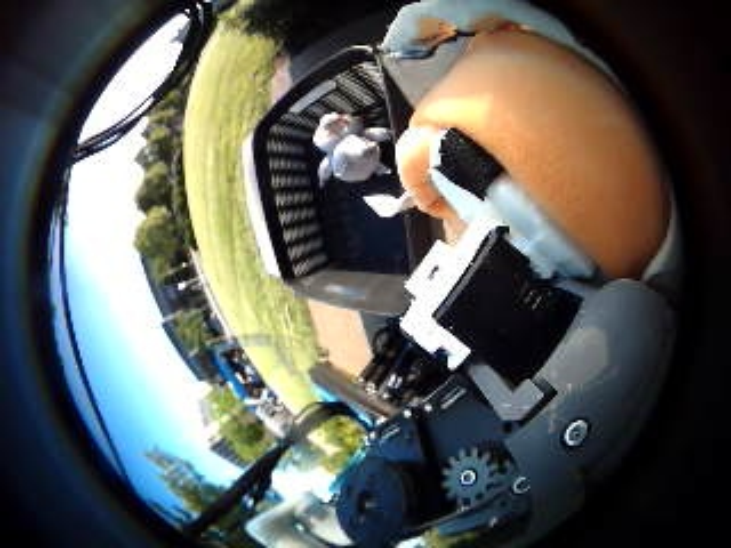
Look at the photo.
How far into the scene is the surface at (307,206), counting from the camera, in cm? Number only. 39.3
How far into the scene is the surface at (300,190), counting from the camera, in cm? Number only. 37.3
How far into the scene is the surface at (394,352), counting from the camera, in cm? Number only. 42.7
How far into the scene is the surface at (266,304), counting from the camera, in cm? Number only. 259.7
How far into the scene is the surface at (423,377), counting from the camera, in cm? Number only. 46.4
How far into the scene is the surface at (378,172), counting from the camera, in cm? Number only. 28.9
